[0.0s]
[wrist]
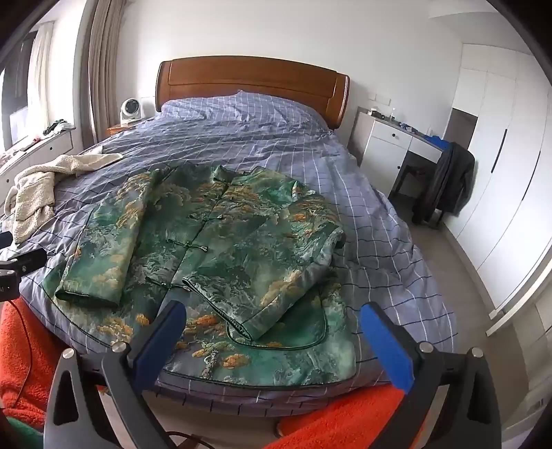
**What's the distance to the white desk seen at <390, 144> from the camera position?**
148.6 centimetres

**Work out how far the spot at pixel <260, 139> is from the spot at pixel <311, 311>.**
100.8 centimetres

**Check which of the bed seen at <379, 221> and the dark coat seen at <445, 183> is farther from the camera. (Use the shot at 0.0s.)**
the dark coat

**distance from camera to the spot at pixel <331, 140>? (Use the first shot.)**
131.7 centimetres

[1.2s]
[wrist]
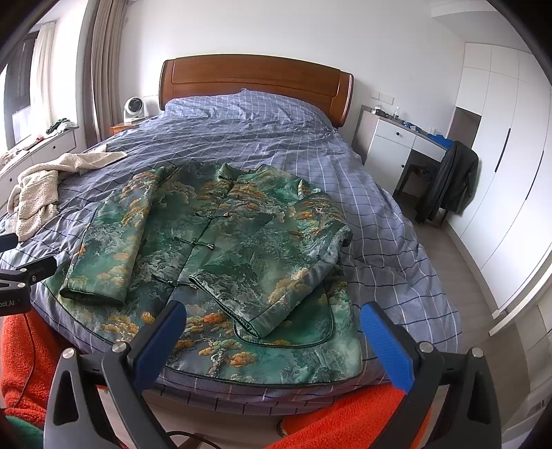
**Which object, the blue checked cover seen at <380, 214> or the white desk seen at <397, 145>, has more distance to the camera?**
the white desk

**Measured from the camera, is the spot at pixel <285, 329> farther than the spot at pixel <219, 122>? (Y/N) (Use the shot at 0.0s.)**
N

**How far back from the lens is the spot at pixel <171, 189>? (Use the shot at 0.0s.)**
51.8 centimetres

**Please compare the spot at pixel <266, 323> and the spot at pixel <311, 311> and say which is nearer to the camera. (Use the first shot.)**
the spot at pixel <266, 323>

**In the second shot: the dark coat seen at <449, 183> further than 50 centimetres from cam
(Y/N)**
Y

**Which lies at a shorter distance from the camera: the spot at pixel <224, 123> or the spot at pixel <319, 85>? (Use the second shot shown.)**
the spot at pixel <224, 123>

